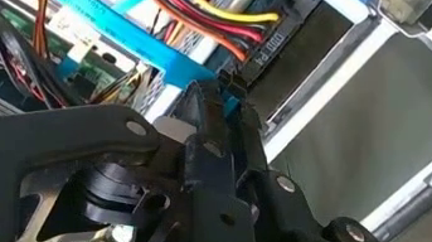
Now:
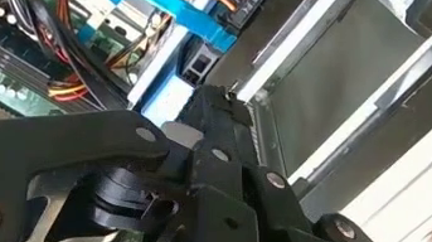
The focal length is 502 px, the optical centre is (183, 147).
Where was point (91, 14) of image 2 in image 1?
[73, 45]
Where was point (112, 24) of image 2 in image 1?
[100, 51]
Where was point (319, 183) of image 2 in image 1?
out of view
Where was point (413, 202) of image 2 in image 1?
out of view
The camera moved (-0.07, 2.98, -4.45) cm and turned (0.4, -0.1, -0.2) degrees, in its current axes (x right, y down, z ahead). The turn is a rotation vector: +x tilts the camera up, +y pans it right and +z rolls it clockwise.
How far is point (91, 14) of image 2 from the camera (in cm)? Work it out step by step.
Match in image 1: (73, 45)
Lens distortion: small
Without the rotation = (73, 45) rotated by (-0.4, 0.1, 0.2) degrees = (74, 48)
Disparity in y = 48 − 14 = 34 px
Pixels from centre = 48 − 147 = -99 px
Depth = (focal length × move down − pixels from centre × move ahead) / disparity = (502 × 2.98 − (-99) × (-4.45)) / 34 = (1495.96 − 440.55) / 34 = 1055.41 / 34 = 31.0 cm
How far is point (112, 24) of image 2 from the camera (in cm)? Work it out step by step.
Match in image 1: (100, 51)
Lens distortion: small
Without the rotation = (100, 51) rotated by (-0.4, 0.1, 0.2) degrees = (101, 54)
Disparity in y = 54 − 24 = 30 px
Pixels from centre = 54 − 147 = -93 px
Depth = (focal length × move down − pixels from centre × move ahead) / disparity = (502 × 2.98 − (-93) × (-4.45)) / 30 = (1495.96 − 413.85) / 30 = 1082.11 / 30 = 36.1 cm
